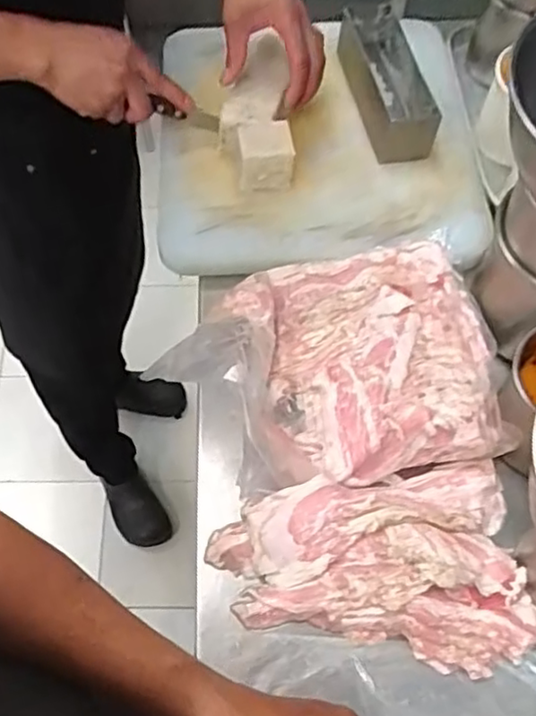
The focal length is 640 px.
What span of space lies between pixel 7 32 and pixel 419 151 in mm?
424

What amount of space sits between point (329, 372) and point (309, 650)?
23.6 cm

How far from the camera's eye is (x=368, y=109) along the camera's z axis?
76.5 cm

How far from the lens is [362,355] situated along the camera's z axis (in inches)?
22.89

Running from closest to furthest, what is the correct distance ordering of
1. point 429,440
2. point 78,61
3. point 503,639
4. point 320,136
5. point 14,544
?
point 14,544 < point 503,639 < point 429,440 < point 78,61 < point 320,136

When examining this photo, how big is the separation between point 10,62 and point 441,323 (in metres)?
0.467

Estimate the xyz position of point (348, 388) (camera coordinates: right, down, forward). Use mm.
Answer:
(67, 33, 561)

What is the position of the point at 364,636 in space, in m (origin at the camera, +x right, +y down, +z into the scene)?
(0.074, 0.216, 0.466)

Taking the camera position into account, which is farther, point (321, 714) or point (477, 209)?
point (477, 209)

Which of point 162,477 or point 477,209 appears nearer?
point 477,209

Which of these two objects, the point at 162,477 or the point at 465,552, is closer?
the point at 465,552

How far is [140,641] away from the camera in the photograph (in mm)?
344

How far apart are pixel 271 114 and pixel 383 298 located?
0.251 meters

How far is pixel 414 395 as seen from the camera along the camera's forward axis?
556 millimetres

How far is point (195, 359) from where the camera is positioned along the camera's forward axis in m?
0.575

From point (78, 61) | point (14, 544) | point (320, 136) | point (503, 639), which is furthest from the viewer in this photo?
point (320, 136)

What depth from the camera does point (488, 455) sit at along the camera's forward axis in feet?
1.826

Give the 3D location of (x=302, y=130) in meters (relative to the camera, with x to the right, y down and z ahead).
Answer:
(0.035, -0.254, 0.828)

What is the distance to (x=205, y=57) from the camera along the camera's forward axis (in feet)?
3.016

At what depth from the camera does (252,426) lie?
0.536 meters

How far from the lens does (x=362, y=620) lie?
0.468 m

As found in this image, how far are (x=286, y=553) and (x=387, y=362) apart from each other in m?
0.190

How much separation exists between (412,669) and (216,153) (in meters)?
0.576
